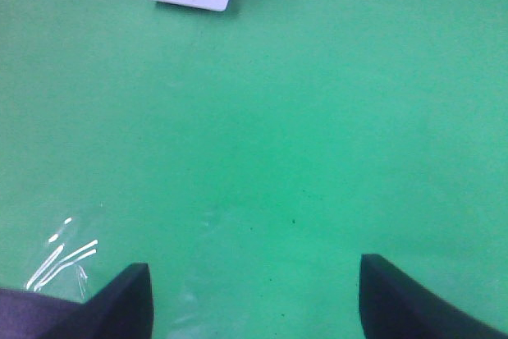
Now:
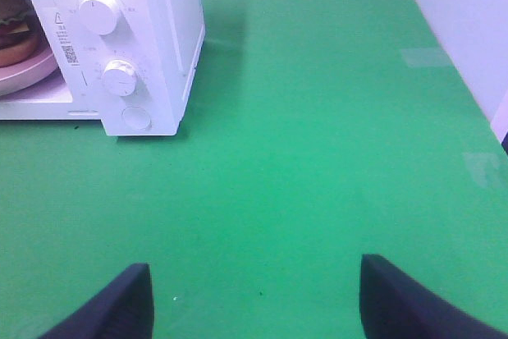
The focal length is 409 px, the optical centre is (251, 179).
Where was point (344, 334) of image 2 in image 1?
hidden
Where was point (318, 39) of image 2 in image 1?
out of view
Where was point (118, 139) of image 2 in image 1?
[158, 4]
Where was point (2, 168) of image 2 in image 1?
[28, 19]
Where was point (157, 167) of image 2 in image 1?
[199, 48]
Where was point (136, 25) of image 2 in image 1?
out of view
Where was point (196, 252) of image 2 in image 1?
[230, 162]
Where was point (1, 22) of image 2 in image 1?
out of view
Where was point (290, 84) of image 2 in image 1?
out of view
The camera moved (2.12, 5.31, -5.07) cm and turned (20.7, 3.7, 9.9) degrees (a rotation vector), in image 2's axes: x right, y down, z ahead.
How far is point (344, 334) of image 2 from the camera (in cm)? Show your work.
In image 1: hidden, so can't triangulate
Depth by eye ~ 35.8 cm
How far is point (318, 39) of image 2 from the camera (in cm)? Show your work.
In image 1: out of view, so can't triangulate
Depth by eye ~ 72.3 cm
